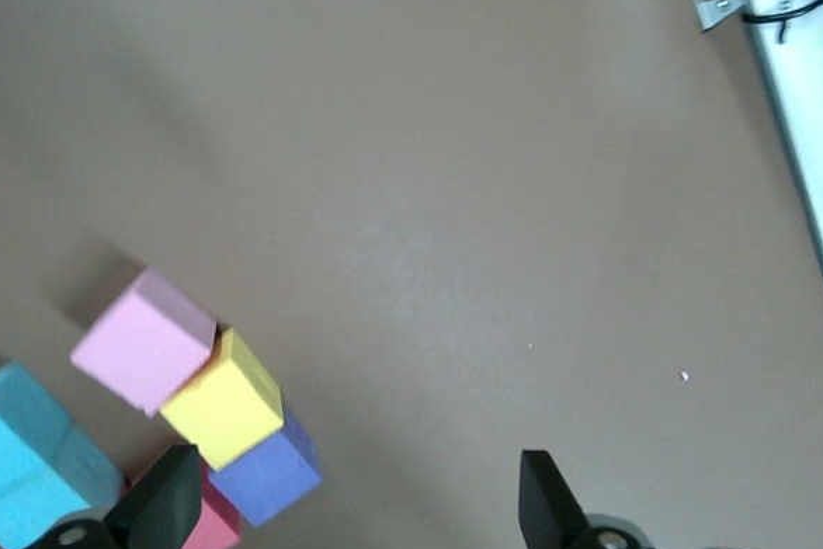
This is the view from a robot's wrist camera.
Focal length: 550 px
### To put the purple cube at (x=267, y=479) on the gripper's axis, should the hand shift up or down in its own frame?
Move the gripper down.

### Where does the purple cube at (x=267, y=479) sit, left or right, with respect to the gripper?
Hmm, left.

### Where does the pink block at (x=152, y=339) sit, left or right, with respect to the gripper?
Hmm, left.

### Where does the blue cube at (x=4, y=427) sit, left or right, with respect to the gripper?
Hmm, left.

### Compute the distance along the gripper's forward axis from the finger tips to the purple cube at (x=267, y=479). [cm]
About 22.4 cm along the axis.

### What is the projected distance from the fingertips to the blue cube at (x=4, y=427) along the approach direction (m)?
Looks like 0.167 m.

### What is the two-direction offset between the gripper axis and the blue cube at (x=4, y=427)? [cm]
It's 23.2 cm to the left and 5.0 cm down.

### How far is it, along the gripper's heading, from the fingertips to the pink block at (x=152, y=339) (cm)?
It's 17.5 cm.

